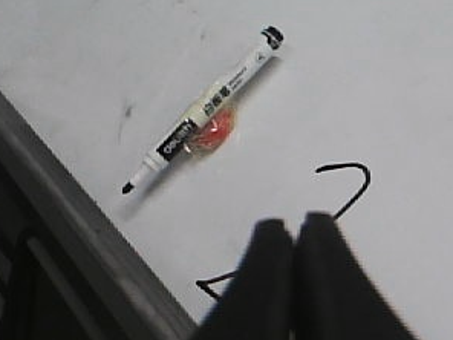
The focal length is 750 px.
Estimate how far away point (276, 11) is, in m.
0.513
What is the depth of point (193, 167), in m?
0.458
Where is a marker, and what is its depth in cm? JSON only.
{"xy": [227, 85], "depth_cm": 45.6}
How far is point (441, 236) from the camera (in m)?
0.363
